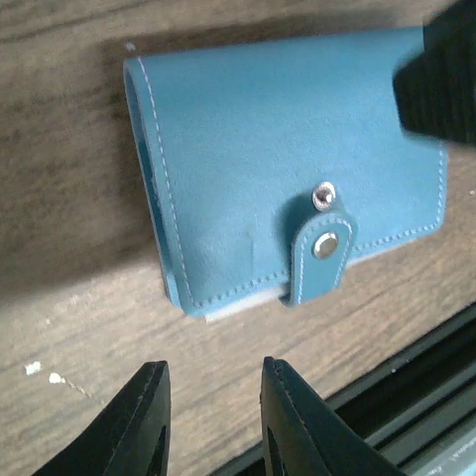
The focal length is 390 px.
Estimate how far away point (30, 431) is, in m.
0.132
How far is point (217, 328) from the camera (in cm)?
14.9
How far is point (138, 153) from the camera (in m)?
0.113
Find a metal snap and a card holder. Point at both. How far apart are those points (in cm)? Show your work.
Metal snap: at (325, 245), depth: about 12.1 cm
Card holder: at (284, 174), depth: about 11.5 cm
Difference in the image plane: about 2.5 cm
Depth difference = 12.1 - 11.5 = 0.6 cm
Distance = sqrt(difference in the image plane^2 + depth difference^2) = sqrt(2.5^2 + 0.6^2) = 2.6 cm
